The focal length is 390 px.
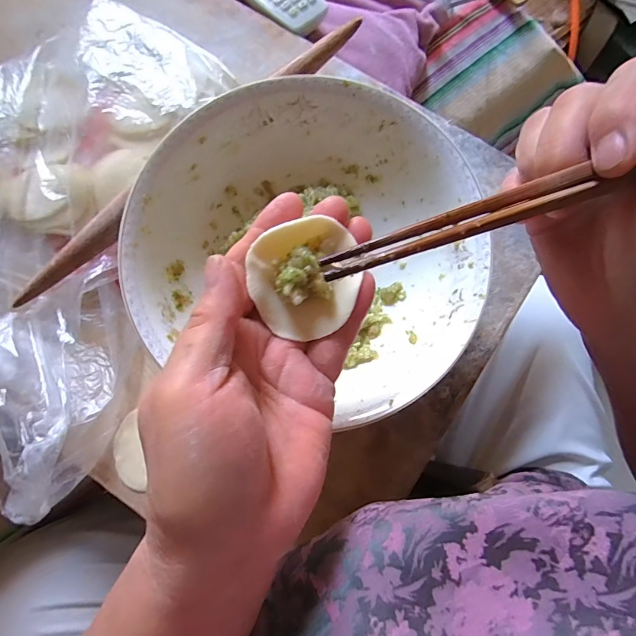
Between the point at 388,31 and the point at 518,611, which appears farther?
the point at 388,31

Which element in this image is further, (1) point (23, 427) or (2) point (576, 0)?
(2) point (576, 0)

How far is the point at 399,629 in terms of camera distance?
16.6 centimetres

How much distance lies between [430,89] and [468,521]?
0.408 meters

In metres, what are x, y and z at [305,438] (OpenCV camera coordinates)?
(-0.005, 0.051, 0.166)

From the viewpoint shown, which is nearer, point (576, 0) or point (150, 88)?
point (150, 88)

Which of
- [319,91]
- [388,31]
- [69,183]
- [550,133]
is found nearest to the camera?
[550,133]

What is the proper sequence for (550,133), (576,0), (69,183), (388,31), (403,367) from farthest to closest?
(576,0), (388,31), (69,183), (403,367), (550,133)

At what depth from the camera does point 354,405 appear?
0.734ft

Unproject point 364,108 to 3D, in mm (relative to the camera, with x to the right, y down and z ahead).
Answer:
(31, -141, 266)

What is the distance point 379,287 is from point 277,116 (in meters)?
0.141

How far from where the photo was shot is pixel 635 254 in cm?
15.6

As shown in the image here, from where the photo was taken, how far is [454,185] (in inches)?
9.93

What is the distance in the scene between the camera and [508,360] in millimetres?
405

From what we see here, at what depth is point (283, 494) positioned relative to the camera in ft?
0.495

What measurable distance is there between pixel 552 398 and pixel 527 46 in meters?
0.383

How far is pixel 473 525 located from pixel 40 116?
412 millimetres

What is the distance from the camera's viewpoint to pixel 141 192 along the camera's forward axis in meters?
0.244

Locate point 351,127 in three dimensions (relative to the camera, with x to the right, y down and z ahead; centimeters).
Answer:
(2.3, -13.5, 27.9)

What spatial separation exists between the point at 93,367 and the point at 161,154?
156 millimetres

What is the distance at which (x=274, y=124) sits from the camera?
27.8cm

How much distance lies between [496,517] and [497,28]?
19.25 inches

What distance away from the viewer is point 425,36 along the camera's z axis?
0.398m
